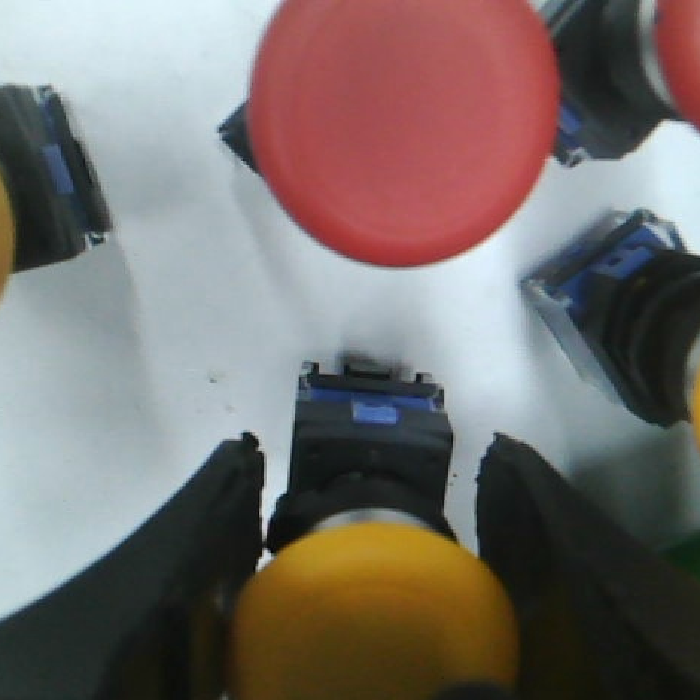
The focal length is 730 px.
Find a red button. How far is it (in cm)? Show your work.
Position in the image: (404, 115)
Edge pixels: (250, 132), (554, 132)
Apparent size = 554 - 250 = 304 px
True size ≈ 3.8 cm
Depth = focal length * true size / apparent size = 730 * 3.8 / 304 = 9.1 cm
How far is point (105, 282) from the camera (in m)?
0.158
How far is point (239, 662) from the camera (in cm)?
9.4
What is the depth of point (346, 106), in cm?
8.5
